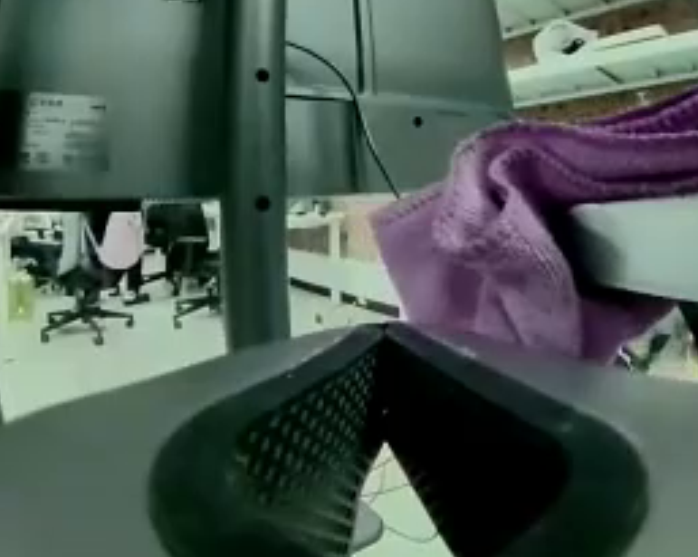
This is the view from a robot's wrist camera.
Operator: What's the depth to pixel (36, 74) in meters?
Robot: ~0.25 m
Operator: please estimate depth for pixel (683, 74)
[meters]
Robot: ~1.39 m
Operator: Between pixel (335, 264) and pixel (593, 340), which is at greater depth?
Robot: pixel (335, 264)
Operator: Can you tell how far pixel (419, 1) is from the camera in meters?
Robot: ~0.45 m
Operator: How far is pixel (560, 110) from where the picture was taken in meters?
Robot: ~1.79 m
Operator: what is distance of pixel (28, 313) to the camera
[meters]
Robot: ~2.73 m
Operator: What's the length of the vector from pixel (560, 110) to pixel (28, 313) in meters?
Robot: ~3.72 m
